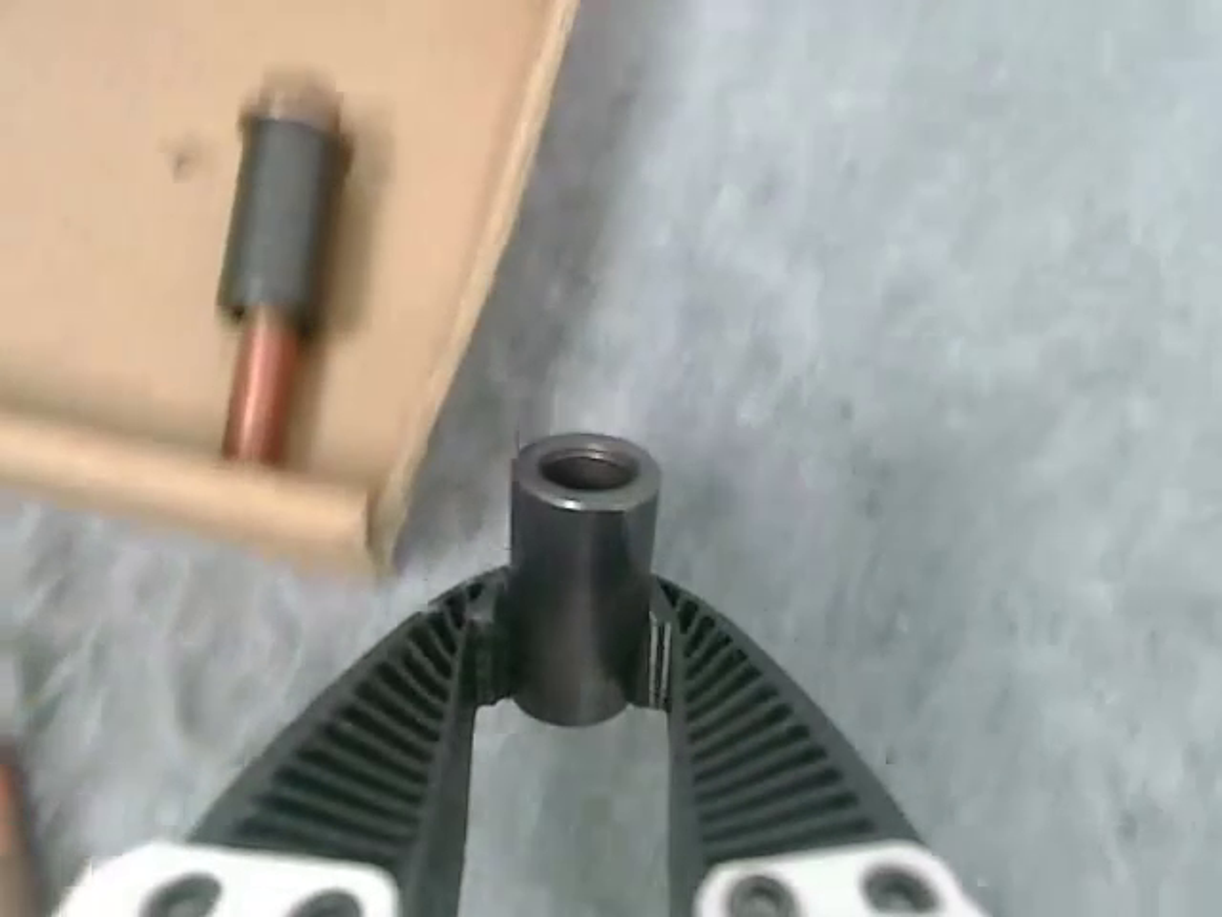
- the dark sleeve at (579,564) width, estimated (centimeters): 1.8
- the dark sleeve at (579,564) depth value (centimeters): 10.2
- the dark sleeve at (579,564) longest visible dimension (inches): 1.5
